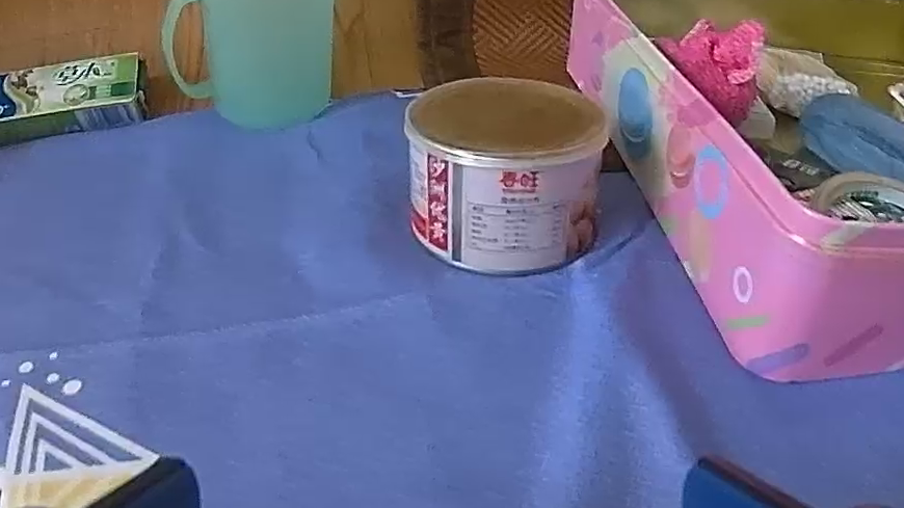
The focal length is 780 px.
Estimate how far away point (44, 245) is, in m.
0.33
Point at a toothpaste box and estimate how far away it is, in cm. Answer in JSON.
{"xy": [88, 94], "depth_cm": 42.5}
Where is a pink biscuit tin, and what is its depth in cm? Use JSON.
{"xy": [804, 295], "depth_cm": 23.7}
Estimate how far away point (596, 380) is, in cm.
24.9
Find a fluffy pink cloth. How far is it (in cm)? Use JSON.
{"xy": [718, 60], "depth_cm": 34.7}
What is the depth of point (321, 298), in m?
0.30
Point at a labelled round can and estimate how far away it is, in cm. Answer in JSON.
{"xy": [504, 154], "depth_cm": 28.4}
